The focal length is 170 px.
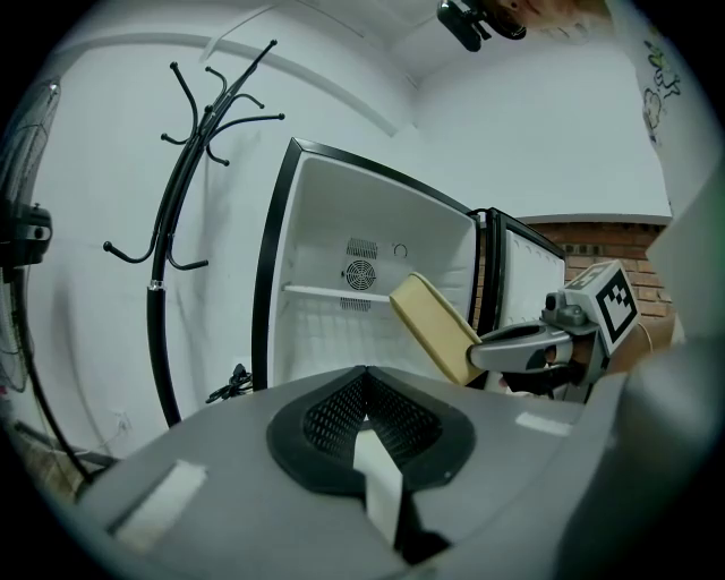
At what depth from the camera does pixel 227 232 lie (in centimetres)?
48.8

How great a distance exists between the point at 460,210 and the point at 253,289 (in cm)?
64.8

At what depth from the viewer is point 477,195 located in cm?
68.8

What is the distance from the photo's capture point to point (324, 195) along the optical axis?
0.982ft

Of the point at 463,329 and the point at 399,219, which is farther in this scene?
the point at 399,219

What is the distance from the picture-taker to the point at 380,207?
336 millimetres

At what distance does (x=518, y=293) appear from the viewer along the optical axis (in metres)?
0.302

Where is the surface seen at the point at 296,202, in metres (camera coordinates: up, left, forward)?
(0.124, 0.101, 0.229)

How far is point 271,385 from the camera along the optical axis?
0.647ft

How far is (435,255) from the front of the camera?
43.2 centimetres

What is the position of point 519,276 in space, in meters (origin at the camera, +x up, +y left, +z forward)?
(0.019, -0.346, 0.304)

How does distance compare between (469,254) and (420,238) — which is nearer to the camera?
(469,254)

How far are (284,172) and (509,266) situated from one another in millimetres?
435

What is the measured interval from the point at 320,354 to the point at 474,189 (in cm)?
97.4

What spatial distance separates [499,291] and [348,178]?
1.148ft

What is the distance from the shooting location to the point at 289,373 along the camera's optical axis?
1.160 feet

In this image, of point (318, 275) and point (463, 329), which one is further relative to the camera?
point (318, 275)

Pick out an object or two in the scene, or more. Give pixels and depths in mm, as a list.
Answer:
- container (436,330): 180 mm
